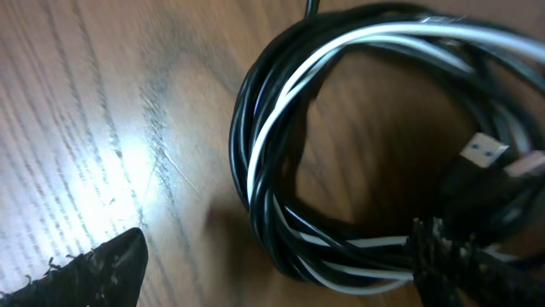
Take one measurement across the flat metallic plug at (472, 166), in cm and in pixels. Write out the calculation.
True size ≈ 3.2 cm
Edge pixels: (447, 198), (495, 139)
Apparent size = sqrt((495 - 447)^2 + (198 - 139)^2) = 76 px
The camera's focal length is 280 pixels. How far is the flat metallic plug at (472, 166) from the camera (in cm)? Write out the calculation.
Distance = focal length * true size / apparent size = 280 * 3.2 / 76 = 11.8 cm
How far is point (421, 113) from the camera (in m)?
0.142
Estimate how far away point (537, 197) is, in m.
0.102
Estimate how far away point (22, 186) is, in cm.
12.8
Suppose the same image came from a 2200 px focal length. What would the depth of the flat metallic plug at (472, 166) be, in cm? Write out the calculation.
Distance = focal length * true size / apparent size = 2200 * 3.2 / 76 = 92.6 cm
